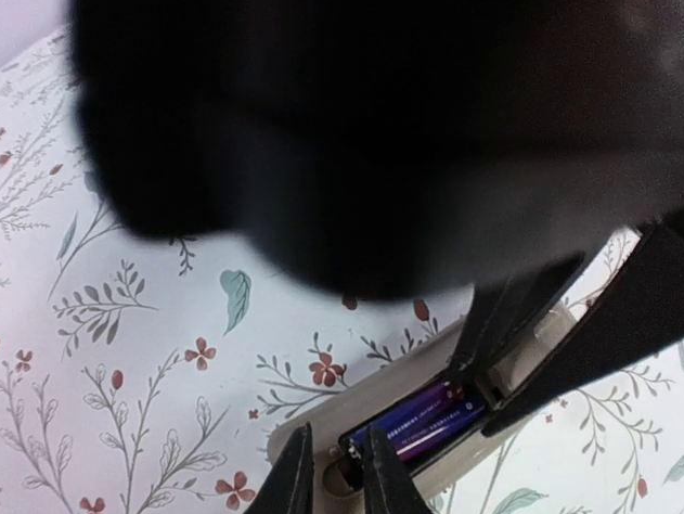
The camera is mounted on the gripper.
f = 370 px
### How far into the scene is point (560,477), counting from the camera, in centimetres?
11.8 cm, roughly.

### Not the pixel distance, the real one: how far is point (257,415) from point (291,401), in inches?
About 0.5 in apart.

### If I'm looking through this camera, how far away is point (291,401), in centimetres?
It's about 13.0 cm away.

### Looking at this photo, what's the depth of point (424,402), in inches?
About 4.4 in from the camera.

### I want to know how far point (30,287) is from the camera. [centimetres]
Its depth is about 13.9 cm.

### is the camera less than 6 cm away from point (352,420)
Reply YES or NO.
NO

